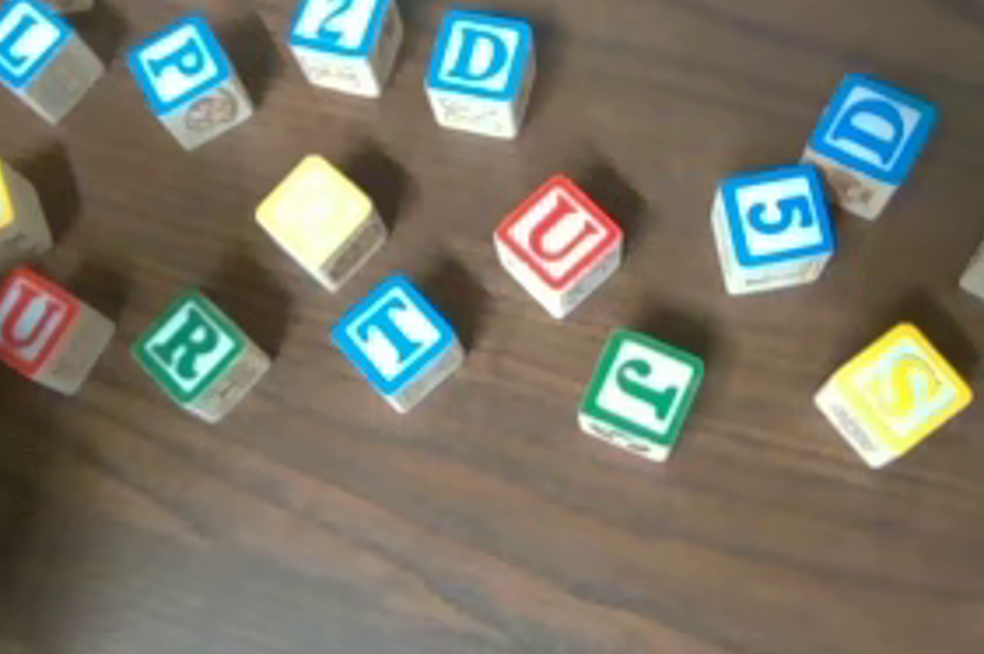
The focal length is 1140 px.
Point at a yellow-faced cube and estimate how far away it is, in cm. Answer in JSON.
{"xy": [894, 389], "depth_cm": 33.4}
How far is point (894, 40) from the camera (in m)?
0.389
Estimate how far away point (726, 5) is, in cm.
40.2
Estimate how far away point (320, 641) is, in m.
0.374
